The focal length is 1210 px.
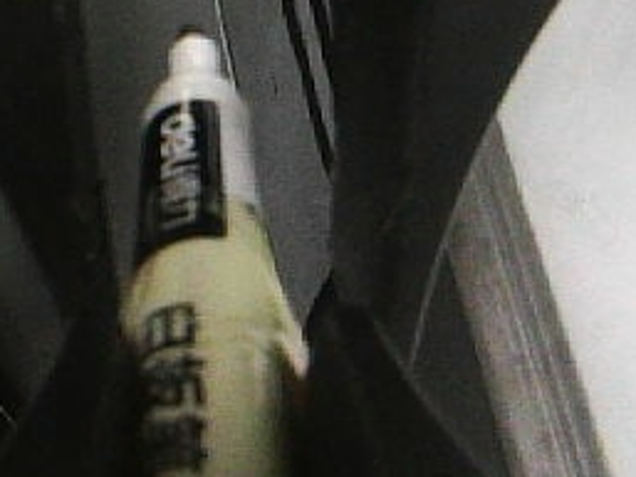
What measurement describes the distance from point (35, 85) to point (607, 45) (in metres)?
0.168

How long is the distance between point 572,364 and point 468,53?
0.128 m

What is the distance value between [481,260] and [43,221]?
15.1 centimetres

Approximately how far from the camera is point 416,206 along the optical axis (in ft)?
0.541

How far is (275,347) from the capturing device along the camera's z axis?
108 mm

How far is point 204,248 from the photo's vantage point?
0.114 m

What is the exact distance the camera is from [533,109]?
0.936 feet

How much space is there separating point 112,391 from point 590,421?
0.613ft

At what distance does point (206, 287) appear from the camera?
4.30 inches

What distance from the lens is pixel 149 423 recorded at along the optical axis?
9.9cm

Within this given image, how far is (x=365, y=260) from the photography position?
166 mm

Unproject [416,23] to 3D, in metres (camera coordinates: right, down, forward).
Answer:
(0.013, -0.028, 0.156)

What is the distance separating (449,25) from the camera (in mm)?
155

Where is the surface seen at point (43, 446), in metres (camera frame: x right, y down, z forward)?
(-0.020, 0.015, 0.089)

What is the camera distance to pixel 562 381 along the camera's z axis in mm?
271

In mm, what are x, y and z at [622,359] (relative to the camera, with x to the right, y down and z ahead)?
(63, 25, 266)
